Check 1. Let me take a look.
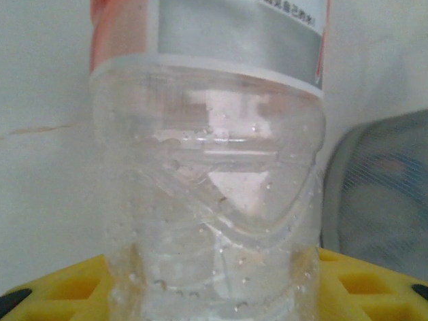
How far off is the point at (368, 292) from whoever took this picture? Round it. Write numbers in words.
Seven centimetres.

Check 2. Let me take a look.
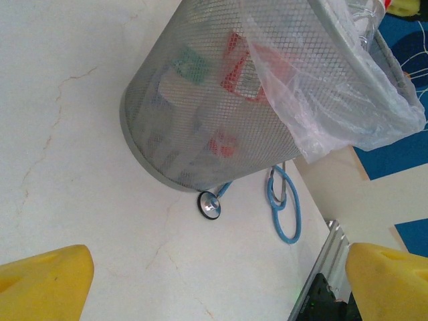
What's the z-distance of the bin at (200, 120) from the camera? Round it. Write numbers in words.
Twenty-seven centimetres.

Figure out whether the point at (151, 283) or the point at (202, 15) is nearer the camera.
The point at (202, 15).

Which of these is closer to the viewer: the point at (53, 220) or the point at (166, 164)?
The point at (53, 220).

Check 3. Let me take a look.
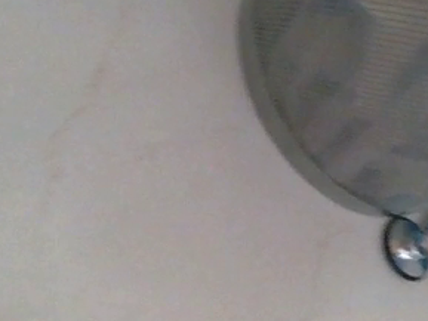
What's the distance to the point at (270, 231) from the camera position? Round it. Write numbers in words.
Thirty-four centimetres.

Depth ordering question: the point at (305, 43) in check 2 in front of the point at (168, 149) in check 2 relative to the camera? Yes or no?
Yes.

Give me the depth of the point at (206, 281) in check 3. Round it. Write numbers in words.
Thirty-one centimetres.

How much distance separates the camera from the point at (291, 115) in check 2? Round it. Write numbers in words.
Twenty-one centimetres.

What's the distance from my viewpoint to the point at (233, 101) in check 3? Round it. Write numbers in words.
Thirty-six centimetres.

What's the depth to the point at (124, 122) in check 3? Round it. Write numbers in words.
Thirty-two centimetres.

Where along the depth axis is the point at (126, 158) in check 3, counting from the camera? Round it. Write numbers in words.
Thirty-one centimetres.

